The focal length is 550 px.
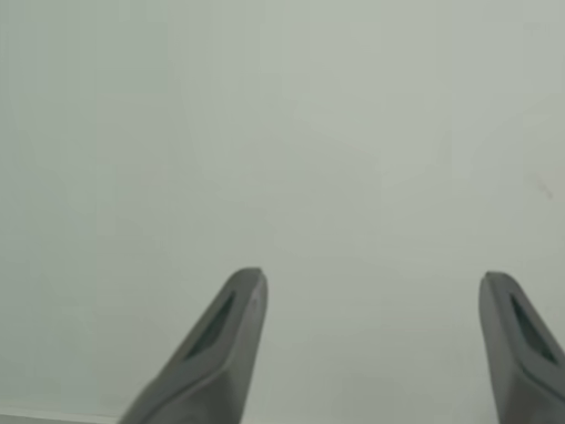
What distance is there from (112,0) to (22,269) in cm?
38.4

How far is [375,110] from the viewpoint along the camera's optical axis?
600mm

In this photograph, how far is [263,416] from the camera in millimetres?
771

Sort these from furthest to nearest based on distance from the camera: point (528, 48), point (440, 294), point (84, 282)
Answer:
point (84, 282) > point (440, 294) > point (528, 48)

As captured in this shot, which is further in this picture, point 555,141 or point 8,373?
point 8,373

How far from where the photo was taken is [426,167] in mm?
601

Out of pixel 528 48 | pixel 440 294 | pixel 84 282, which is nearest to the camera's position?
pixel 528 48

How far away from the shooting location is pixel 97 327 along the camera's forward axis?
79.9 cm

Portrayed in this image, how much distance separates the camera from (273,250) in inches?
27.02

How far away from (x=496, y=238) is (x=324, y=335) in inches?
10.14

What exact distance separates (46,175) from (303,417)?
0.466 metres

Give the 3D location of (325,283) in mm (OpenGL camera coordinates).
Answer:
(53, -90, -681)

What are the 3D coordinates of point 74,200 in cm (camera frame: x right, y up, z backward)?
(-26.1, 1.3, -74.3)

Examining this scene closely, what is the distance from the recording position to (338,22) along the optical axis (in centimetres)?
58.6

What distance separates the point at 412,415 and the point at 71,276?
1.639ft

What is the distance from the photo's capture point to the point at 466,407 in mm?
678

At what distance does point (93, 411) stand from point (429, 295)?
54.2 centimetres

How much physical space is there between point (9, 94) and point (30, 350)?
1.201ft

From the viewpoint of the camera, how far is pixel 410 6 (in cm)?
55.9

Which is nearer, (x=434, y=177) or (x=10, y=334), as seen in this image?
(x=434, y=177)

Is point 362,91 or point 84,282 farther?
point 84,282

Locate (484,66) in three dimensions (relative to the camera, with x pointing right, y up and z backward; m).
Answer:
(0.210, 0.155, -0.553)

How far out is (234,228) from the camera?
0.692m
